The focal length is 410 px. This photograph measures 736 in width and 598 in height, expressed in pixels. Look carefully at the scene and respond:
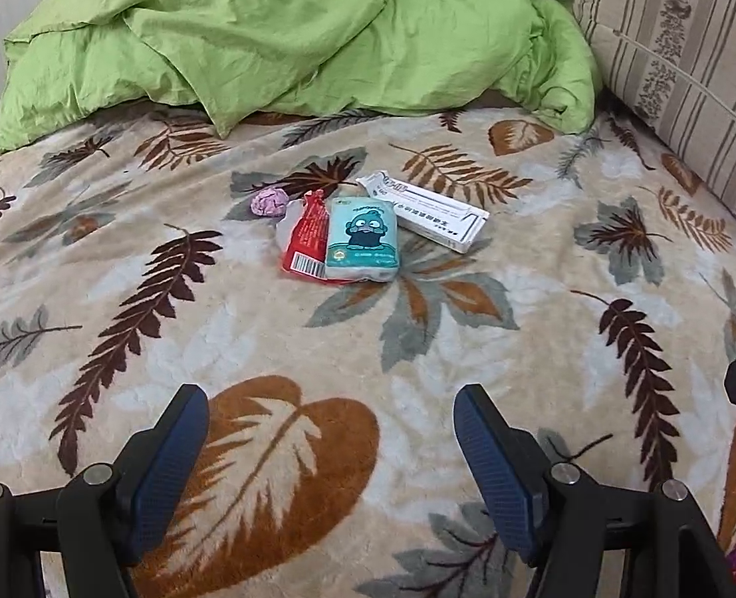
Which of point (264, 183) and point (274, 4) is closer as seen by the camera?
point (264, 183)

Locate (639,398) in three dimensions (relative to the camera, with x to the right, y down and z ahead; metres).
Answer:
(0.198, 0.073, 0.244)

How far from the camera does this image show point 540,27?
23.93 inches

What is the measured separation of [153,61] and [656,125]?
827 mm

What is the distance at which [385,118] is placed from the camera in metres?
0.555

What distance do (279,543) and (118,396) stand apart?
14.0cm

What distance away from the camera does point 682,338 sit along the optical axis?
281 mm

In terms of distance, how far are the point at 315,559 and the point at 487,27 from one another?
2.345 ft

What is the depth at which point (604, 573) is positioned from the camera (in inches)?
6.51

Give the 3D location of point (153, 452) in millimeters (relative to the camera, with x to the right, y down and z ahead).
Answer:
(-48, 36, 79)

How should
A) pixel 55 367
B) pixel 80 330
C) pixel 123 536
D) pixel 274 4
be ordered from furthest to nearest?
pixel 274 4
pixel 80 330
pixel 55 367
pixel 123 536

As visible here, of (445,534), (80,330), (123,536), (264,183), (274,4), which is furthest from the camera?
(274,4)

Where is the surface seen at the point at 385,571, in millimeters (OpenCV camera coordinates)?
(11, 134, 169)

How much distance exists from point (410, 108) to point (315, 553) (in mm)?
583

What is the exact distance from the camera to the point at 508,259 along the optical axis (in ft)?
1.144

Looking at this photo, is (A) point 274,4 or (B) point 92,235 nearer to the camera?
(B) point 92,235

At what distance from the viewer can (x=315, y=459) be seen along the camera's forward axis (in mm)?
213

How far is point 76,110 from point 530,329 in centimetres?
65.1

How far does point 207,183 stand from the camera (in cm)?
39.6

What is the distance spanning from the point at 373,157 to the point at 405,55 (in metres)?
0.234

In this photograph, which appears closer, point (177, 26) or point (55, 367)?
point (55, 367)

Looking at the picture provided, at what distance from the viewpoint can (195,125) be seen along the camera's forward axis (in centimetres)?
50.1

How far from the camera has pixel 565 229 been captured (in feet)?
1.260
